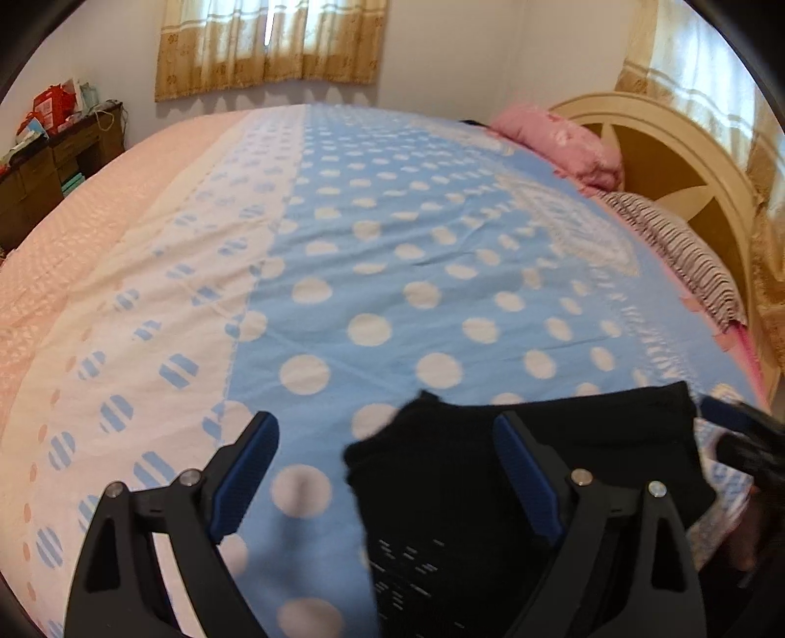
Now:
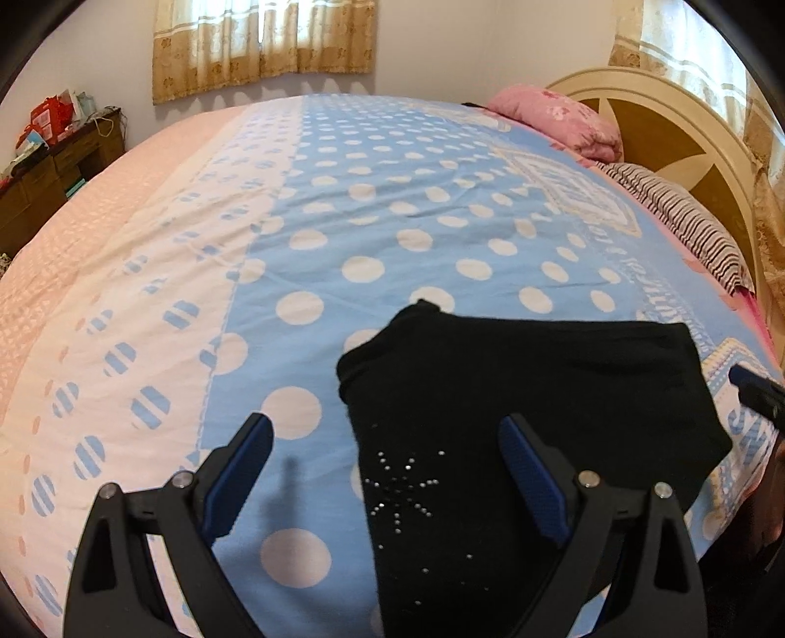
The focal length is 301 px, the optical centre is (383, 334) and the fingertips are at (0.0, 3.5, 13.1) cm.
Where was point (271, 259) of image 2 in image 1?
[272, 313]
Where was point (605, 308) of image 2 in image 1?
[605, 367]
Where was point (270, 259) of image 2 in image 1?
[272, 313]
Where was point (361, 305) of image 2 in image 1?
[369, 373]
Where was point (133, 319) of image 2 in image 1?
[127, 368]
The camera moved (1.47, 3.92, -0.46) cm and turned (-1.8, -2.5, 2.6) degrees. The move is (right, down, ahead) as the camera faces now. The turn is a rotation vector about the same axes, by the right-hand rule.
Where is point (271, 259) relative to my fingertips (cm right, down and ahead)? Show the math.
Match in image 1: (272, 313)
Lens distortion: too large to triangulate
Estimated depth: about 22.0 cm
Right of the camera: about -8.9 cm
Down from the camera: about -6.0 cm
From the fingertips = (right, down, depth) - fingertips = (-8.9, -6.0, 22.0) - (0.0, 3.5, 13.1) = (-8.9, -9.5, 8.9) cm
Between the fingers? no
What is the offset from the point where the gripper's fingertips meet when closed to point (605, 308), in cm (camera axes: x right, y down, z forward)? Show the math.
Match in image 1: (605, 367)
Lens distortion: too large to triangulate
Estimated depth: about 22.7 cm
Right of the camera: about 21.1 cm
Down from the camera: about -2.5 cm
From the fingertips = (right, down, depth) - fingertips = (21.1, -2.5, 22.7) - (0.0, 3.5, 13.1) = (21.1, -6.0, 9.6) cm
Between the fingers? no
